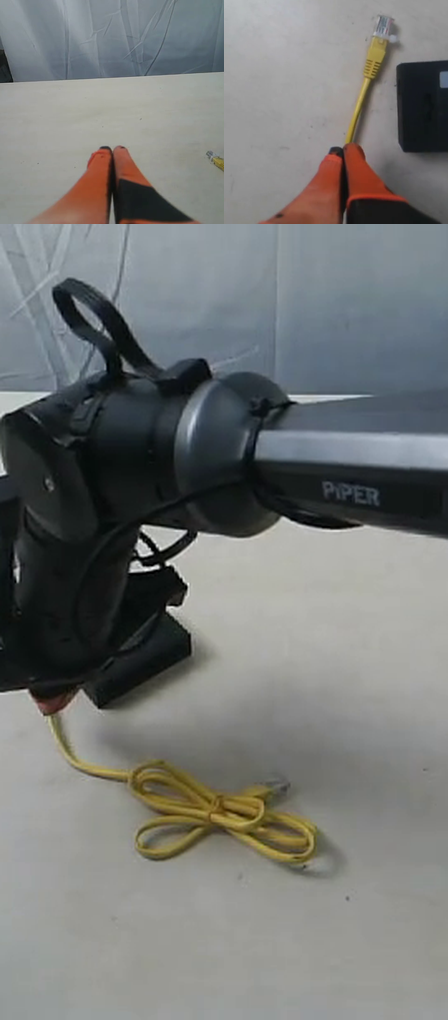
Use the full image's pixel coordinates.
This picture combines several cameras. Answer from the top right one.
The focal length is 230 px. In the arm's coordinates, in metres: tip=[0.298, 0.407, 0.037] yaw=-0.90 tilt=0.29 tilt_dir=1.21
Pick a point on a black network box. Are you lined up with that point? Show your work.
Black network box: at (444, 112)
Where the gripper would land: (351, 144)
Gap right in the picture ≈ 0.054 m
Gap up in the picture ≈ 0.028 m
Picture right, in the arm's axes = (cos(yaw), sin(yaw)) = (cos(-0.90), sin(-0.90)) = (0.622, -0.783)
Picture up, in the arm's axes = (-sin(yaw), cos(yaw)) = (0.783, 0.622)
Move = gap right × picture right + gap up × picture up = 0.054 × (0.622, -0.783) + 0.028 × (0.783, 0.622) = (0.056, -0.025) m
Target = tip + move = (0.298, 0.407) + (0.056, -0.025) = (0.354, 0.382) m
Distance to move = √(0.056² + (-0.025)²) = 0.061 m
Lined up (within 0.02 m)? 0.061 ≥ 0.02, so no
